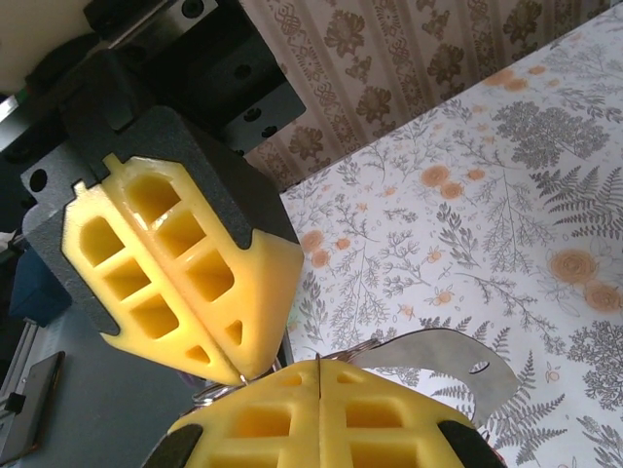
- Tell me how far into the scene the spot at (417, 56) sits, measured from the camera. Round it.
- 65 cm
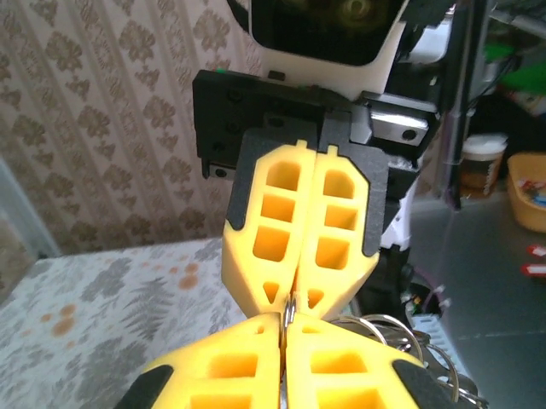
- Tell me how far into the scene the spot at (240, 270) sits, measured from the camera. Round it.
- 10 cm
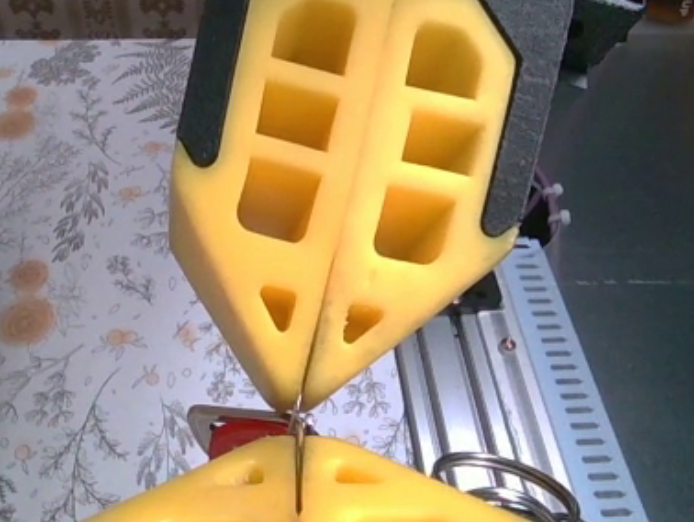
- Tell me how far into the scene the spot at (353, 122) sits, measured from the camera. Round it.
- 10 cm
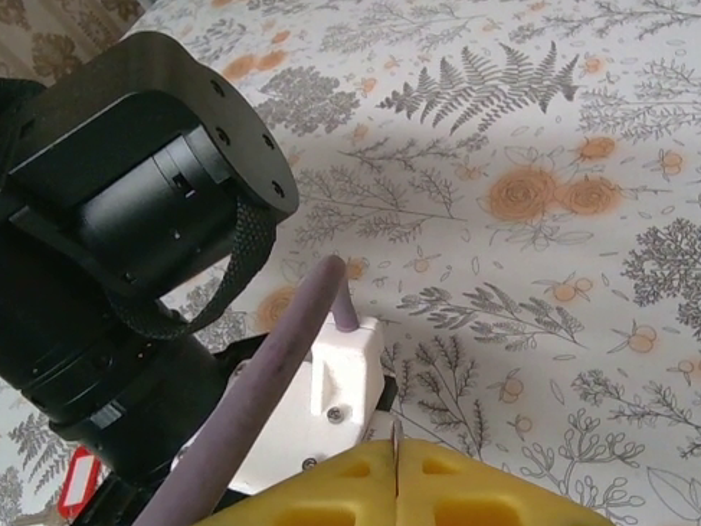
- Tell me how far into the scene the spot at (196, 401) sits, measured from the camera. Round it.
- 22 cm
